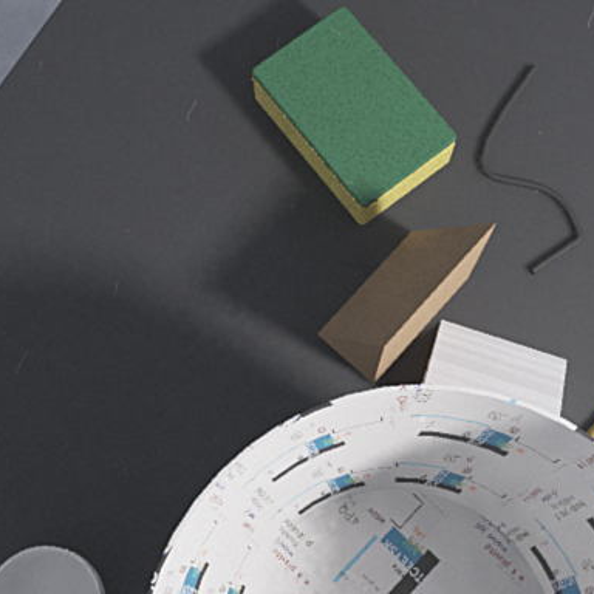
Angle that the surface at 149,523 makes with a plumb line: 90°
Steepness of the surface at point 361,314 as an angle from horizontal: 67°
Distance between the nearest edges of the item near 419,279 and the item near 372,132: 2.1 cm
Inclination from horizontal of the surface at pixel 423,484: 77°
